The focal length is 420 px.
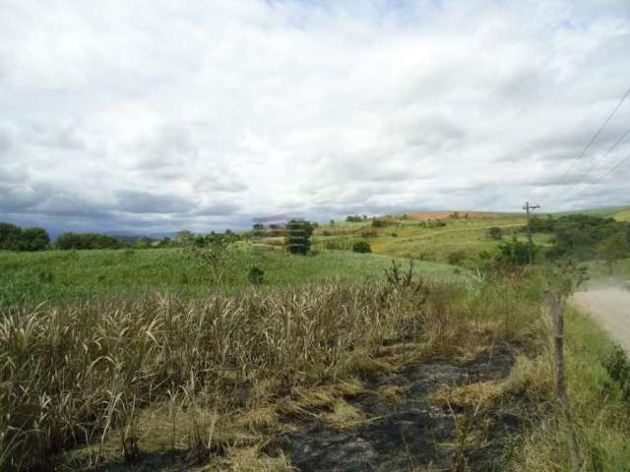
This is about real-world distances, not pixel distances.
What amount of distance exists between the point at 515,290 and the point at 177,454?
984cm

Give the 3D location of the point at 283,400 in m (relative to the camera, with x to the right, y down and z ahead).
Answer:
(-0.41, 2.16, 5.54)

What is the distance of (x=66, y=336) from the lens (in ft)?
17.0

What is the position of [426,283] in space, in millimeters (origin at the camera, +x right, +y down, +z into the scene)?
(3347, 1430, 12656)

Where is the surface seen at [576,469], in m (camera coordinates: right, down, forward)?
(1.75, 1.57, 2.84)

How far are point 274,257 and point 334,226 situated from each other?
4335cm

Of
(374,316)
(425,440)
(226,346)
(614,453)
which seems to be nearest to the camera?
(614,453)

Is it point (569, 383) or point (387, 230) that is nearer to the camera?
point (569, 383)

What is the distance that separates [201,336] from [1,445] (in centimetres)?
303

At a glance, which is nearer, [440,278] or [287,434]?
[287,434]

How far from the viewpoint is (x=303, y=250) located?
36688mm

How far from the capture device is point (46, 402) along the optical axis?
3.97m

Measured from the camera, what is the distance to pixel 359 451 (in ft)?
14.8

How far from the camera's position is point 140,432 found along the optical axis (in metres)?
4.53

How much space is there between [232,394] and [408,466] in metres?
2.37

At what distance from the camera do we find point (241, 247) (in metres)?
30.8

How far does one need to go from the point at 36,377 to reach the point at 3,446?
3.13 feet

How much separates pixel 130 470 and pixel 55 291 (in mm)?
11706

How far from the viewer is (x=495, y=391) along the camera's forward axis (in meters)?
5.92

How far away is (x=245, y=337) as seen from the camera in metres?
6.67

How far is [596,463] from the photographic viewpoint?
338cm

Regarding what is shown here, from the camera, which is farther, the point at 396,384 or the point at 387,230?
the point at 387,230

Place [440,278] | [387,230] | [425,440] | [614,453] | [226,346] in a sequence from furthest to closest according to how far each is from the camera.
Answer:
[387,230] → [440,278] → [226,346] → [425,440] → [614,453]
